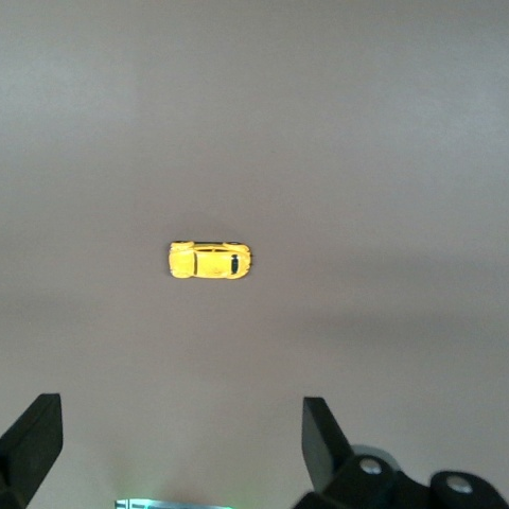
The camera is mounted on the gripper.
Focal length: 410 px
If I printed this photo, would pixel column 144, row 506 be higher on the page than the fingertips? no
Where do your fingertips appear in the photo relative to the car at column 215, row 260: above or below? below
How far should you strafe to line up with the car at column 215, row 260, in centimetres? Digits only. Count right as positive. 1.8
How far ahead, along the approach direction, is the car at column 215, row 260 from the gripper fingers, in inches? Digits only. 14.0
